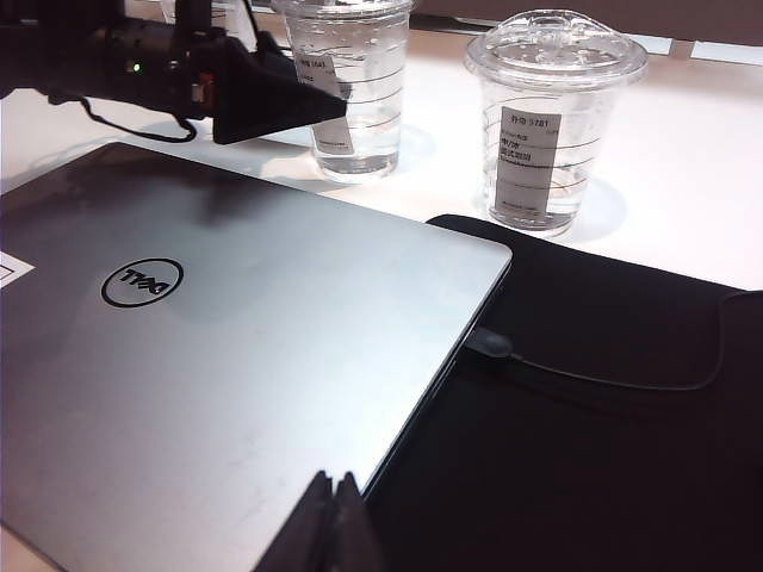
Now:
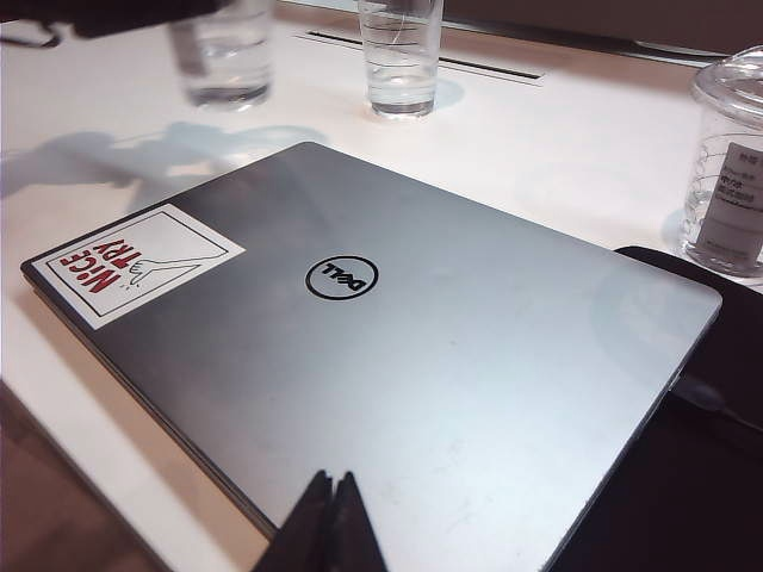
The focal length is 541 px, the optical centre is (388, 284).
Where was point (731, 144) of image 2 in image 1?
[502, 108]
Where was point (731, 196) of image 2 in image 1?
[512, 156]
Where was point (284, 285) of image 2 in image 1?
[77, 299]
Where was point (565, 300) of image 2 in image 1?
[371, 274]
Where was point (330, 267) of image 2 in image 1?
[130, 273]
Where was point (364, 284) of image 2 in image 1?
[167, 286]
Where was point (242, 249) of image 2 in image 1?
[31, 267]
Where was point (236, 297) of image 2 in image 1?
[21, 319]
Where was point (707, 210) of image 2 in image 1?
[497, 172]
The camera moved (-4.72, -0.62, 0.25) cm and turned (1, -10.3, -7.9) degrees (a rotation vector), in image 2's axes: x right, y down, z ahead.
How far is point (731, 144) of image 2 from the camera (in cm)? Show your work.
Match in image 1: (502, 108)
Lens distortion: small
Corrected for the turn = (502, 108) rotated by (-1, 10.3, 7.9) degrees = (632, 133)
Disparity in x = 632 - 731 = -99 px
Pixels from centre = 632 - 388 = 244 px
Depth = (focal length * move right - pixels from centre * move ahead) / disparity = (541 * (-4.72) - 244 * 0.25) / (-99) = (-2553.52 - 61) / (-99) = -2614.52 / (-99) = 26.4 cm
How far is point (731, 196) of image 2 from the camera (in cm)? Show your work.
Match in image 1: (512, 156)
Lens distortion: small
Corrected for the turn = (512, 156) rotated by (-1, 10.3, 7.9) degrees = (636, 184)
Disparity in x = 636 - 731 = -95 px
Pixels from centre = 636 - 388 = 248 px
Depth = (focal length * move right - pixels from centre * move ahead) / disparity = (541 * (-4.72) - 248 * 0.25) / (-95) = (-2553.52 - 62) / (-95) = -2615.52 / (-95) = 27.5 cm
